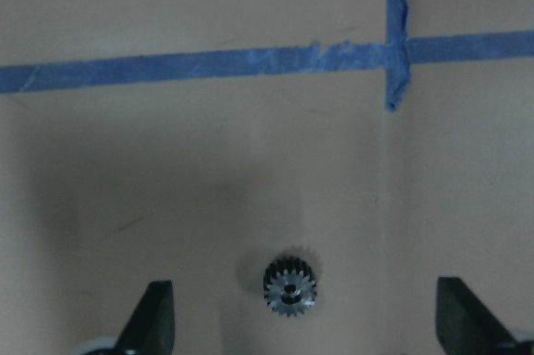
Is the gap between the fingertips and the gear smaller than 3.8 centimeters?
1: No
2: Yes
2
